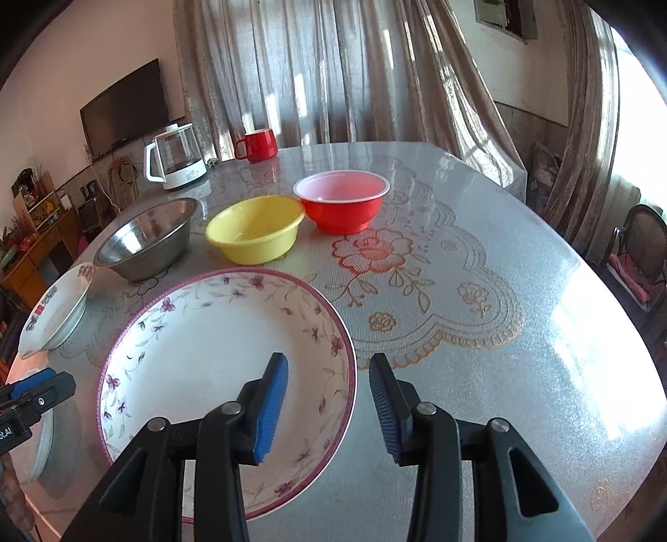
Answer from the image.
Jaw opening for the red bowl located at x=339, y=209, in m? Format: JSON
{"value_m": 0.088}

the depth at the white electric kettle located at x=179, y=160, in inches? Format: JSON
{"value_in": 20.8}

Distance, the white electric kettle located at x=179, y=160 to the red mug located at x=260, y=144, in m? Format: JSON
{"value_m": 0.225}

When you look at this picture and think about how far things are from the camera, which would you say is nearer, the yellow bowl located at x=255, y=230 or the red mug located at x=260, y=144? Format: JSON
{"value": "yellow bowl"}

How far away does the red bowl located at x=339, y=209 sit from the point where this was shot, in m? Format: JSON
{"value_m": 0.263}

